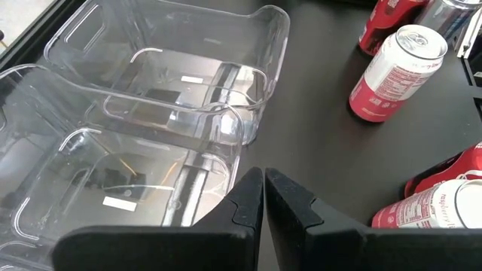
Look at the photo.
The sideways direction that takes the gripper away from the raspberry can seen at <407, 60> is left.
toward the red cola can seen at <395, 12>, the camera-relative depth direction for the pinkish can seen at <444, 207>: farther
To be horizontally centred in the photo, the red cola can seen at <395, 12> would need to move left.
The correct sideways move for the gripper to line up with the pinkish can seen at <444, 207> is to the right.
